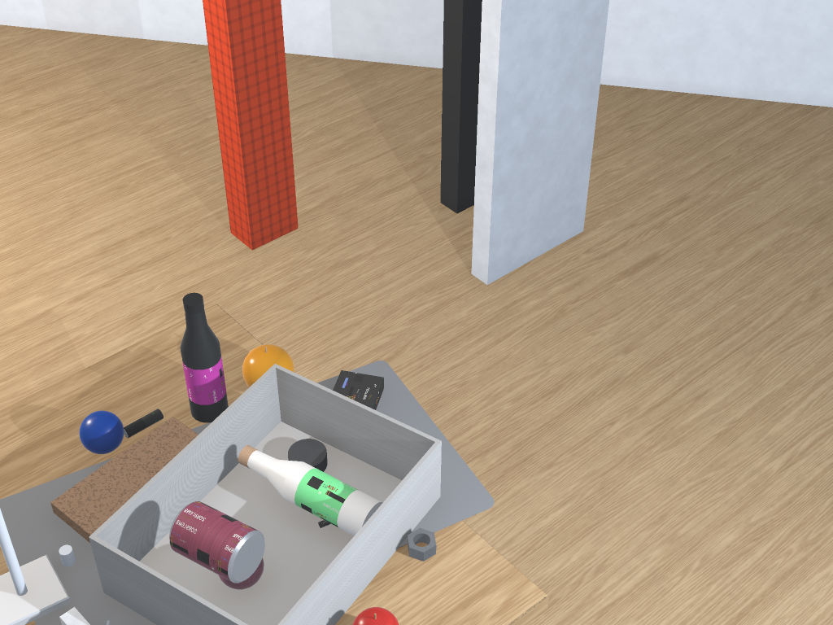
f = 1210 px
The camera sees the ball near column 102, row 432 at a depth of 1.84 m.
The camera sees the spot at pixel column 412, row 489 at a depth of 1.71 m.
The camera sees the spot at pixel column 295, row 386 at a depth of 1.85 m.
